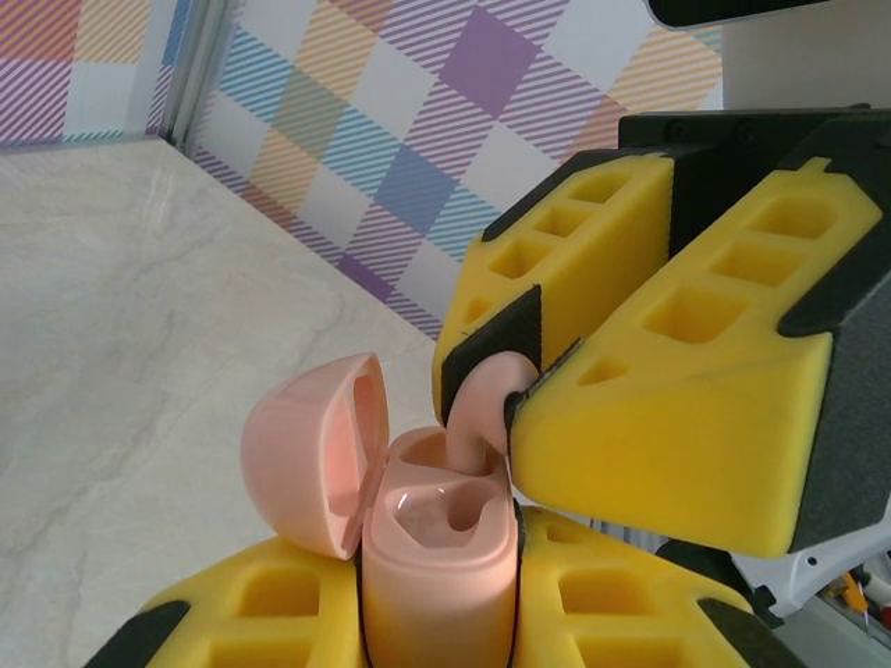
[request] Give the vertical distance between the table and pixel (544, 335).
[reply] 31.9 cm.
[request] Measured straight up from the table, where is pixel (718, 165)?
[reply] 35.5 cm.
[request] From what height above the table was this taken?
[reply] 35.7 cm.
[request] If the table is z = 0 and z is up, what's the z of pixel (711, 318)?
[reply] 34.0 cm.
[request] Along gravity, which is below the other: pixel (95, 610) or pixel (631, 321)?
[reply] Pixel (95, 610).
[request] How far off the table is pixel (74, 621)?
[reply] 0.0 cm.
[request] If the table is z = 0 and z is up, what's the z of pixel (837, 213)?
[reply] 35.9 cm.
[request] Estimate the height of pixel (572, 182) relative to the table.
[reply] 33.7 cm.
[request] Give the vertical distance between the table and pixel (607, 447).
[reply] 32.2 cm.
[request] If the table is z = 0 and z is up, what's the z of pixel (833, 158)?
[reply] 36.5 cm.
